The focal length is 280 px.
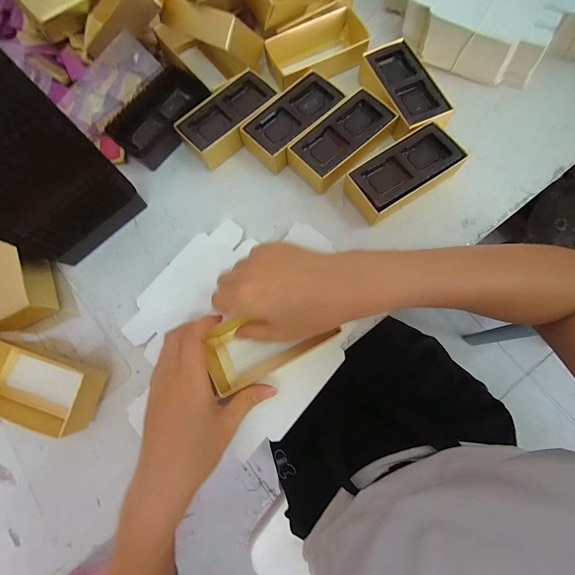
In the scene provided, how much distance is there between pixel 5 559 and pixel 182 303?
268mm

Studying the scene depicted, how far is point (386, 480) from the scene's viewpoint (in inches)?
12.74

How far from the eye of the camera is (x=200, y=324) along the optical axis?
8.82 inches

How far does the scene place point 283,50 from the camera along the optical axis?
0.340 m

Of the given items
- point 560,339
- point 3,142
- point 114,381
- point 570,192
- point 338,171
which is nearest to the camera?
point 3,142

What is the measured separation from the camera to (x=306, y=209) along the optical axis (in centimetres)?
31.3

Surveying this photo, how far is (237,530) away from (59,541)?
0.828m

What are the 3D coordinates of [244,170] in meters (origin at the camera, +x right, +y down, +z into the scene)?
(-0.050, -0.137, 0.324)

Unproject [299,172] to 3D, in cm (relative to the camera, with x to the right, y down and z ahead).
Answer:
(1.4, -13.5, 32.4)

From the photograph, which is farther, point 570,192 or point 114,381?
point 570,192

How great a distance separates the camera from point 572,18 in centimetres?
30.5

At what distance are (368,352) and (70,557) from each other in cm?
38.5

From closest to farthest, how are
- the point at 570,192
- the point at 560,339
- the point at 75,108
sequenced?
the point at 560,339, the point at 75,108, the point at 570,192

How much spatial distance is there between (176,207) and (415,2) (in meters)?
0.356

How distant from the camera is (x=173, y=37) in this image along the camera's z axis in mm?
341

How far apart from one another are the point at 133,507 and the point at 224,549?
95.4 cm

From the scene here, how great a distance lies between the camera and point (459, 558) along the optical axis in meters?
0.195

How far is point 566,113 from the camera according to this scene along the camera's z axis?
31.9 cm

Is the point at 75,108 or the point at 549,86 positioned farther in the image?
the point at 75,108

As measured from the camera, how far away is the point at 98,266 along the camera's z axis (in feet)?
1.003

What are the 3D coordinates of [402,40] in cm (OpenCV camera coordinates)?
(13.5, -29.1, 32.5)

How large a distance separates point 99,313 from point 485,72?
51.6cm

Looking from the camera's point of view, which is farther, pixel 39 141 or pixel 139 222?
pixel 139 222
